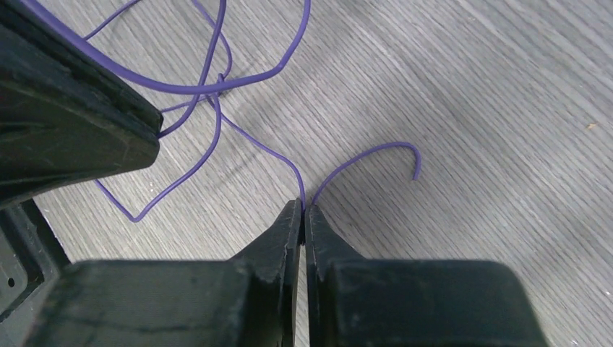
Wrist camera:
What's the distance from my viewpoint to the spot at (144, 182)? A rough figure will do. around 0.18 m
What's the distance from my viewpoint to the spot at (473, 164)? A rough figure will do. around 0.13 m
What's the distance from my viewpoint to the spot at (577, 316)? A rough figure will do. around 0.12 m
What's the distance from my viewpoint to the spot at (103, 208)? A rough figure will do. around 0.19 m
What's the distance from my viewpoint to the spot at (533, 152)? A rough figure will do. around 0.13 m
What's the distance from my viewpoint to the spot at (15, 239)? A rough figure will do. around 0.20 m
